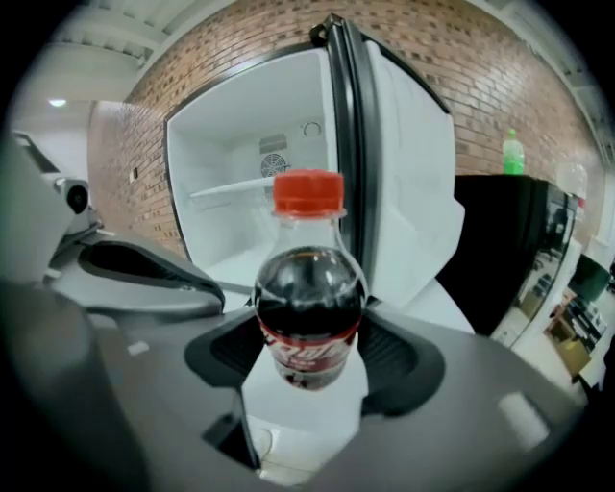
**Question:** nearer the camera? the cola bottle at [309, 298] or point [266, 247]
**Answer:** cola bottle at [309, 298]

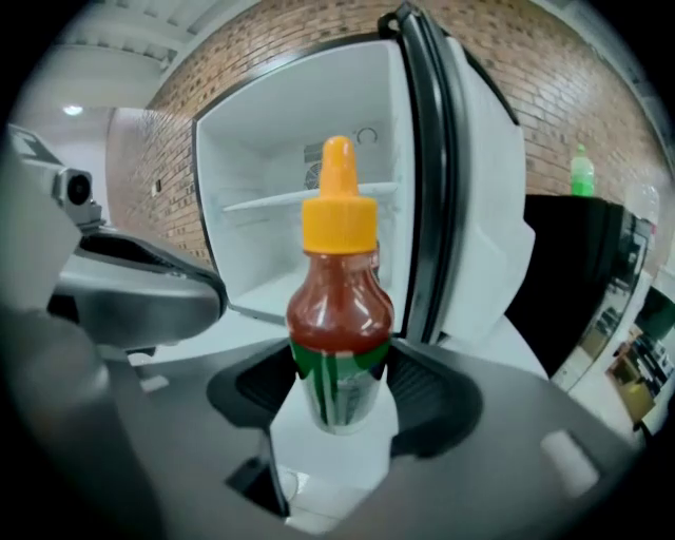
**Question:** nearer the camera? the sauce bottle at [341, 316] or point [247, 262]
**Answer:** sauce bottle at [341, 316]

